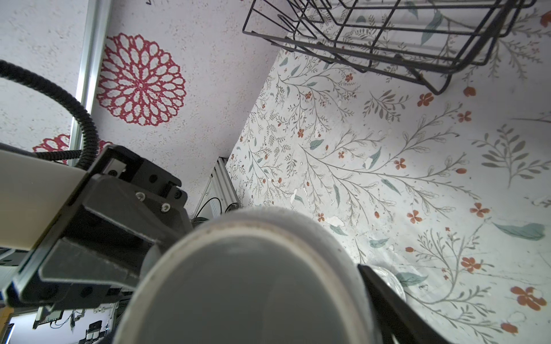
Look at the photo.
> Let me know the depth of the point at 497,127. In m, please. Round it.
Approximately 0.19 metres.
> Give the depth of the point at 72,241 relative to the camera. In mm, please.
Approximately 106 millimetres.
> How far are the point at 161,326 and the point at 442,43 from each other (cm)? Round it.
Approximately 36 centimetres.
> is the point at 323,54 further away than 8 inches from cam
Yes.
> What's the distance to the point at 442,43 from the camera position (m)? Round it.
Approximately 0.24 metres.
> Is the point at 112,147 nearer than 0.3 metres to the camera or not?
Yes.
